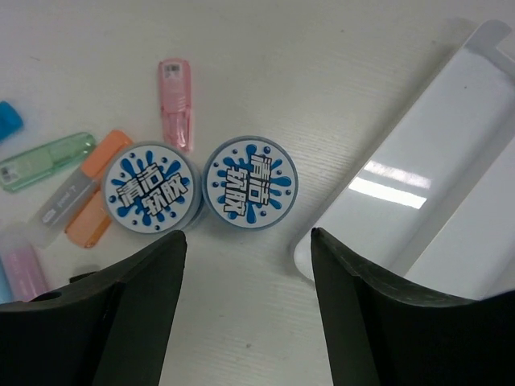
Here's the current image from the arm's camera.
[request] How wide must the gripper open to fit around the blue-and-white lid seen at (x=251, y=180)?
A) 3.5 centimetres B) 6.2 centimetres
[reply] B
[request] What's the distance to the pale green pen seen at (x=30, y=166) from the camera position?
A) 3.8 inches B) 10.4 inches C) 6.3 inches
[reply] B
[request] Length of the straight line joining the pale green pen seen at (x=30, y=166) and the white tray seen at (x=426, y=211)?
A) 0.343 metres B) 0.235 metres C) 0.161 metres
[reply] A
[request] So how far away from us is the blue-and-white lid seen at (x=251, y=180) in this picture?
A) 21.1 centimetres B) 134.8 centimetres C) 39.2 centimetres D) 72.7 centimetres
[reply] A
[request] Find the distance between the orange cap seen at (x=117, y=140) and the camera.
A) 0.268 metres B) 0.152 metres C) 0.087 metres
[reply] A
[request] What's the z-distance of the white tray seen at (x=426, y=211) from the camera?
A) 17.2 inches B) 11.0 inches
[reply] B
